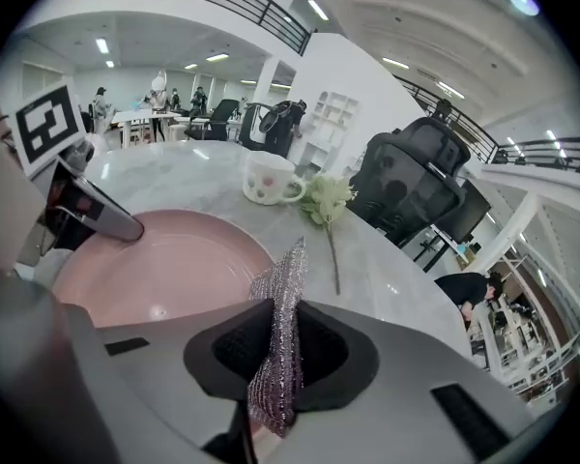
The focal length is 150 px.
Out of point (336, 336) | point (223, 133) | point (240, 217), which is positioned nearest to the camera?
point (336, 336)

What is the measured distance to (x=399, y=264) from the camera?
0.325 metres

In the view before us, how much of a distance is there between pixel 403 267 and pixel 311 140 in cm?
350.2

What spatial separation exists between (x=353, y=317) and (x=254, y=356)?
6.7 centimetres

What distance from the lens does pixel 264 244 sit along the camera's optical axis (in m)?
0.228

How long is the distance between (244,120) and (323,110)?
6.053 feet

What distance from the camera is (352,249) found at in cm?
29.8

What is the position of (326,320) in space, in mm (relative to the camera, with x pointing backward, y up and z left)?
(-77, -51, -21)

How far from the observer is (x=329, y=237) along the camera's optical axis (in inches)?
10.96

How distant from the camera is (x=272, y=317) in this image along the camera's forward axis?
0.300 ft

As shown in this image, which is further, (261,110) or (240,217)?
(261,110)

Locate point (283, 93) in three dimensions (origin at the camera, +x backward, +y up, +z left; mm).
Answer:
(-3031, 3700, 139)

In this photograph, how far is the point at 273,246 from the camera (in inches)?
9.03

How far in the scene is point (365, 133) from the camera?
2.606 m

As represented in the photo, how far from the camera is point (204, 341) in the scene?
0.048 metres

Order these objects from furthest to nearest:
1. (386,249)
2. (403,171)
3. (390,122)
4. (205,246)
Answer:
(390,122) → (403,171) → (386,249) → (205,246)

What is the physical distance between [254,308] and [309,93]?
4.345 m

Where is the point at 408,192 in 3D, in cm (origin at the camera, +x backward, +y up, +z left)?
(-51.9, 16.4, -50.4)

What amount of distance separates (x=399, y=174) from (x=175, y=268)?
72.8 centimetres

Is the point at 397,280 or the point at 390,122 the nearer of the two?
the point at 397,280

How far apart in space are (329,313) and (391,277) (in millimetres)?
276

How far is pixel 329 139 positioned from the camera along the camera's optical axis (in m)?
3.046

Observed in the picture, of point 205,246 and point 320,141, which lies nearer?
point 205,246
